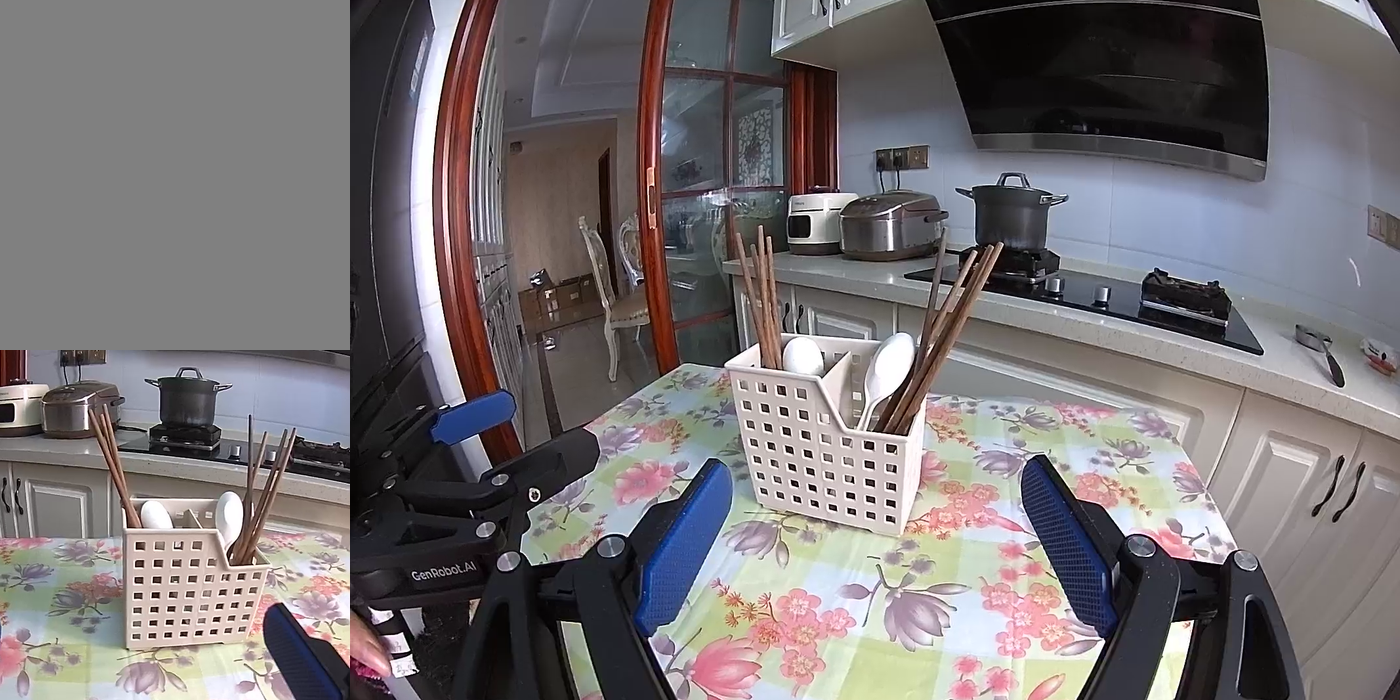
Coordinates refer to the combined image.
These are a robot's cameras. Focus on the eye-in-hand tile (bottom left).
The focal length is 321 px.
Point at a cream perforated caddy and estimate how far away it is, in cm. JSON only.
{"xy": [186, 593], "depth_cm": 30.2}
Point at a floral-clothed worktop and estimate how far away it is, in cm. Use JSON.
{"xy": [82, 697], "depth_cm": 26.8}
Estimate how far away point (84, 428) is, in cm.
114.1
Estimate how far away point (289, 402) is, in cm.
112.9
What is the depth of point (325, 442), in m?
1.126
